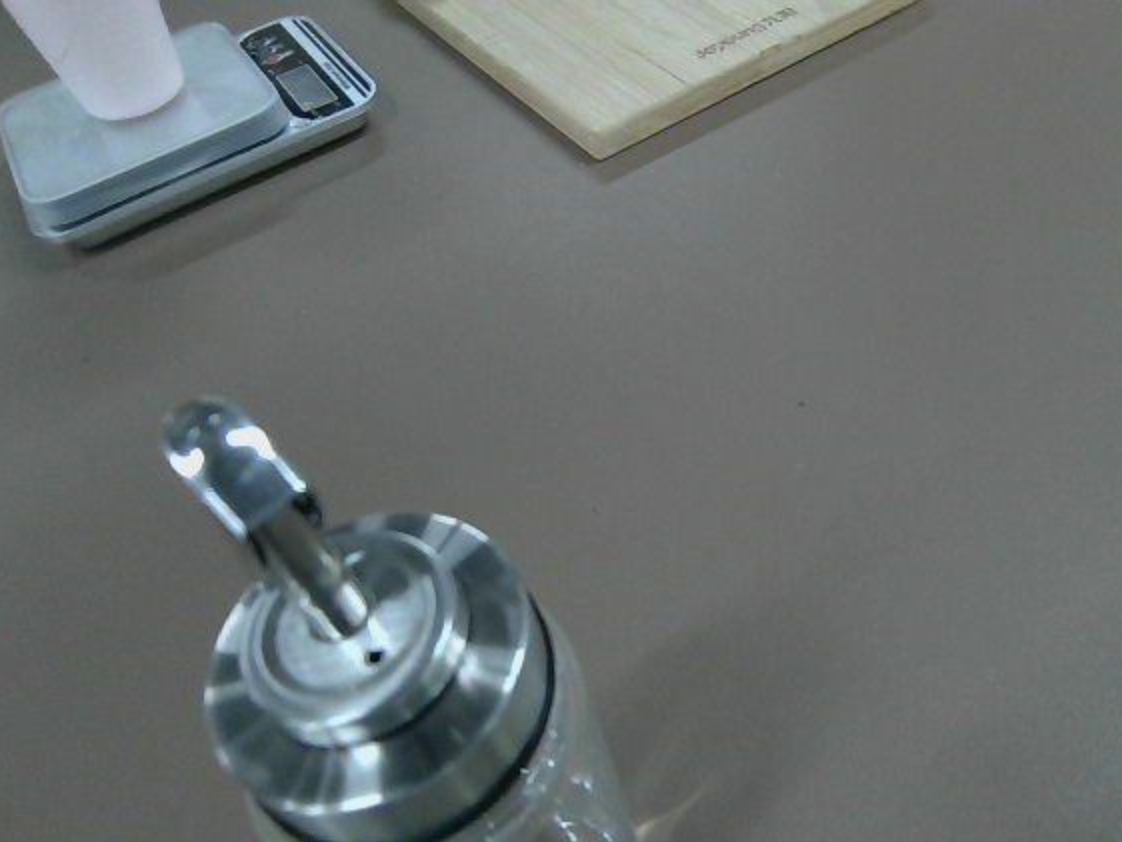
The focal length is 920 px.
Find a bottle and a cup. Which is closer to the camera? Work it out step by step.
Bottle: pixel (403, 725), depth ~ 13.1 cm
Cup: pixel (113, 55), depth ~ 48.1 cm
Compare the depths: 13.1 < 48.1
Answer: bottle
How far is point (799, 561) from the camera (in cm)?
33.1
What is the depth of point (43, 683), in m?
0.342
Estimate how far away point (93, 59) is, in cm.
47.9
